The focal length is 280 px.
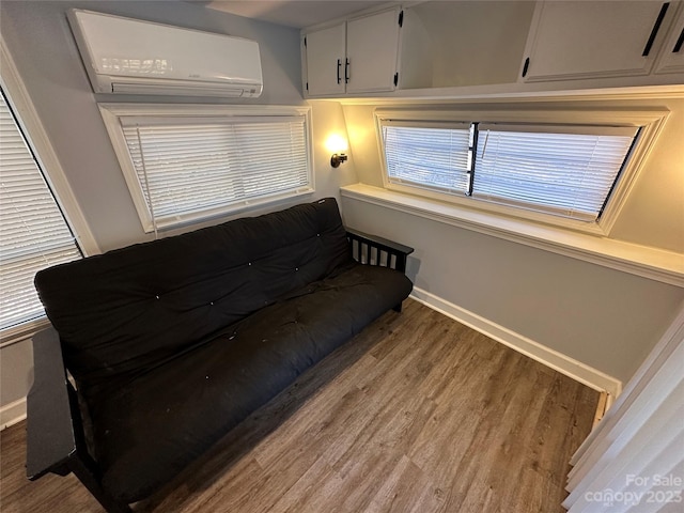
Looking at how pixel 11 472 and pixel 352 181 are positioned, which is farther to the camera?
pixel 352 181

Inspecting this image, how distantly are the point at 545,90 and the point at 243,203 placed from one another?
1861 millimetres

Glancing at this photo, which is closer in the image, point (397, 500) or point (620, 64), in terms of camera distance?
point (620, 64)

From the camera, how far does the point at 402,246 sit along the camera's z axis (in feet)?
7.27

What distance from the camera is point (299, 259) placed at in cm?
213

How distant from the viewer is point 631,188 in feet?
4.74

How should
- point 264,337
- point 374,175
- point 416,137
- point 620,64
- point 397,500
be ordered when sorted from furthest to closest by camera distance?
1. point 374,175
2. point 416,137
3. point 264,337
4. point 397,500
5. point 620,64

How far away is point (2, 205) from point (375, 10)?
83.0 inches

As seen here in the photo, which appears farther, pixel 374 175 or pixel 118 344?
pixel 374 175

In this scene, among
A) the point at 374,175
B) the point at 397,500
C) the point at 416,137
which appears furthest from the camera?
the point at 374,175

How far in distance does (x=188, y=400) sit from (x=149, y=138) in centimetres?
140

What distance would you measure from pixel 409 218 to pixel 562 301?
1185 mm

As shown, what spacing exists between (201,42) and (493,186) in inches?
78.9

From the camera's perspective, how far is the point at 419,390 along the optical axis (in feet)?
5.77

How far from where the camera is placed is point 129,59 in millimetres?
1310

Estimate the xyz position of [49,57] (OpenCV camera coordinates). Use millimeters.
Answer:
(-1278, -871, 1220)

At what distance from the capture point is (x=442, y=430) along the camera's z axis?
1.54 metres

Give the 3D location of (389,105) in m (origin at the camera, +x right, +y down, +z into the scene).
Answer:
(0.36, -1.15, 2.13)

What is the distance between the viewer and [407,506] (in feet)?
4.10

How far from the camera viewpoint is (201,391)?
1273 mm

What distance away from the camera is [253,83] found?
1.73m

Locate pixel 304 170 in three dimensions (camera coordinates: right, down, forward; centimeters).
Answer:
(-33, -74, 239)

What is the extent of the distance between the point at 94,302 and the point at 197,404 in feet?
2.40
